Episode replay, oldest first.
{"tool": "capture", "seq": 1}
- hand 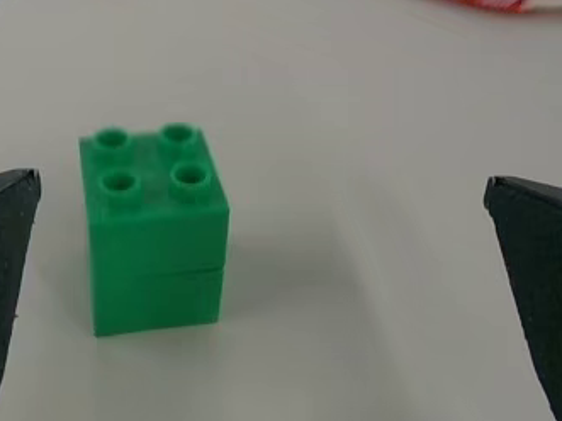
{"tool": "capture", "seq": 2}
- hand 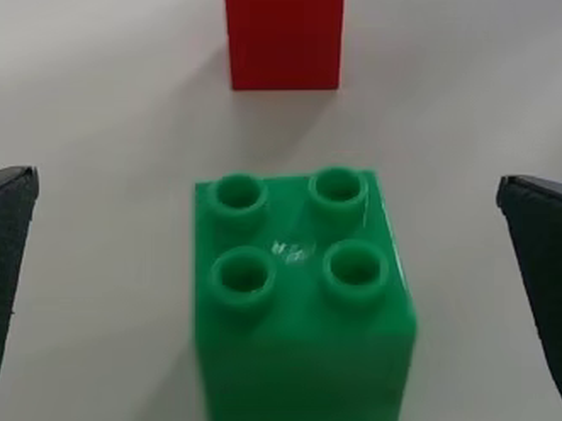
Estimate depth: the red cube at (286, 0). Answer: 168 millimeters
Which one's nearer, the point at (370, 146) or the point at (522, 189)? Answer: the point at (522, 189)
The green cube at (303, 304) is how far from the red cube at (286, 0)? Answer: 97 millimeters
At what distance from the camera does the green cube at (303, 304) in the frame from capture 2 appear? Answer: 97 millimeters
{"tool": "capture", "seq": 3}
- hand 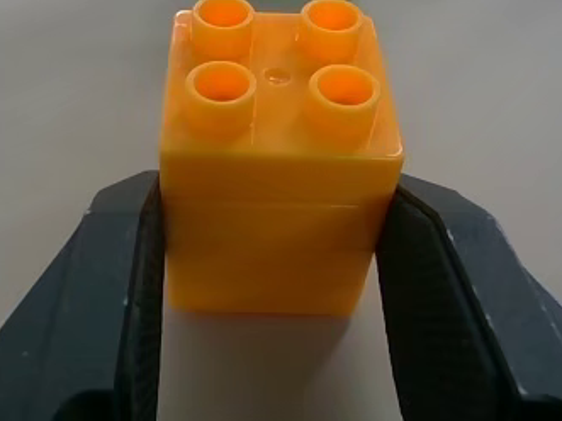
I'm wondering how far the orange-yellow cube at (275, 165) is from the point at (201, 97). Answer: 13 millimeters
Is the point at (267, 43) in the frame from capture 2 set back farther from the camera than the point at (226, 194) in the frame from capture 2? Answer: yes
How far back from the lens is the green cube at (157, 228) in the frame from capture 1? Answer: 137 millimeters
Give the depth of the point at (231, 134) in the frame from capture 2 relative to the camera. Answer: 174 millimeters
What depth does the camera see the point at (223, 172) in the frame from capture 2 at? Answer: 164 millimeters
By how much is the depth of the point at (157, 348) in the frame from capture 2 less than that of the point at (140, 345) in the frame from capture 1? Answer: 24 millimeters
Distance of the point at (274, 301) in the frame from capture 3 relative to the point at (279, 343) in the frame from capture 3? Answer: 6 millimeters
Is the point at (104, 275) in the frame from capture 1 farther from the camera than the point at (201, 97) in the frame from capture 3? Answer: yes
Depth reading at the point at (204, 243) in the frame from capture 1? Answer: 143 millimeters
